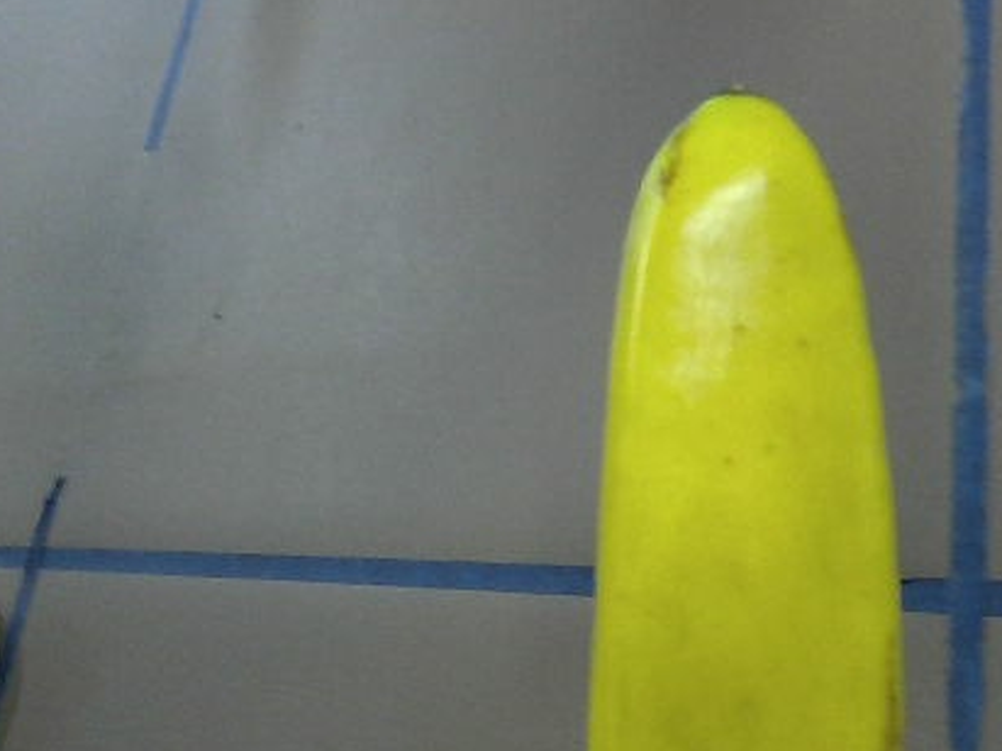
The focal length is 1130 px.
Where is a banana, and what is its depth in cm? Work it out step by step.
Location: (744, 681)
Edge pixels: (598, 563), (895, 563)
Apparent size = 895 − 598 = 297 px
True size ≈ 3.3 cm
Distance = focal length × true size ÷ apparent size = 1130 × 3.3 ÷ 297 = 12.6 cm
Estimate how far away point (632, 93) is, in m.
0.429
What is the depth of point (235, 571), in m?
0.443
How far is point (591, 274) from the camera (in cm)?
41.0
